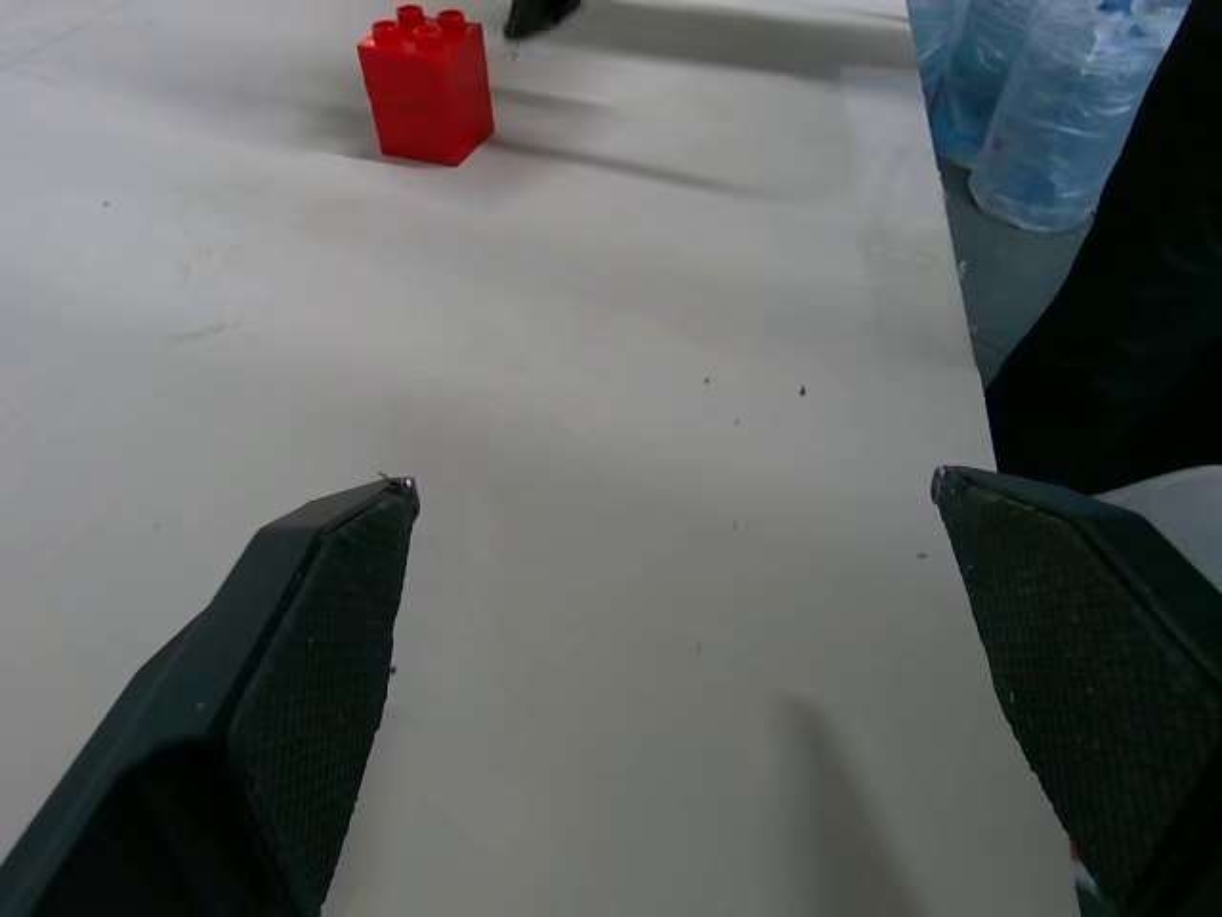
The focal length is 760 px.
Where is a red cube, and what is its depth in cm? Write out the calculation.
Pixel: (422, 65)
Opposite edges: (369, 95), (487, 76)
Apparent size = sqrt((487 - 369)^2 + (95 - 76)^2) = 120 px
True size: about 4.0 cm
Depth = focal length * true size / apparent size = 760 * 4.0 / 120 = 25.3 cm
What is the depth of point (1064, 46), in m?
0.952
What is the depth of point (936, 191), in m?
0.247
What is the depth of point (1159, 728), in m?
0.062
